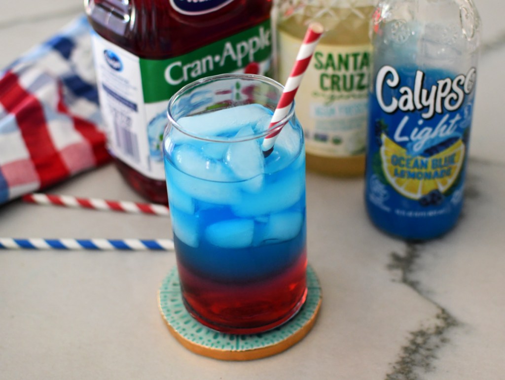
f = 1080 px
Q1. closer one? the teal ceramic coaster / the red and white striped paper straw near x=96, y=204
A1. the teal ceramic coaster

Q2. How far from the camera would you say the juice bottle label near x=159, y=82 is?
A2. 28.1 inches

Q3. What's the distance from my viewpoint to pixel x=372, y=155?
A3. 28.1 inches

